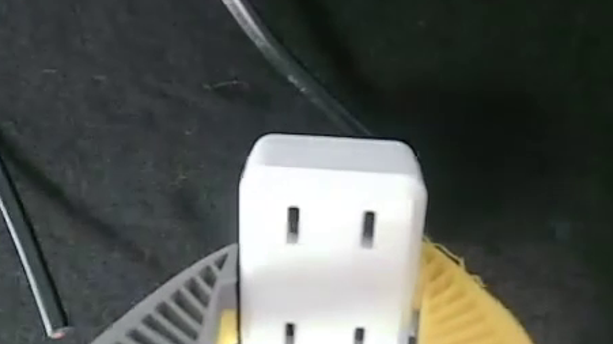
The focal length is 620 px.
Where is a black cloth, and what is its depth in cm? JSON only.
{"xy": [523, 15], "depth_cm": 12.0}
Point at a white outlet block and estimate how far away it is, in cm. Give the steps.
Pixel: (330, 205)
Edges: (241, 276), (415, 286)
Size in pixels = sqrt((415 - 241)**2 + (286 - 276)**2) = 174 px
Actual size ~ 3.0 cm
Depth = focal length * actual size / size in pixels = 620 * 3.0 / 174 = 10.7 cm
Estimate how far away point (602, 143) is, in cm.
12.0
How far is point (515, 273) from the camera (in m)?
0.132
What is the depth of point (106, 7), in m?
0.154
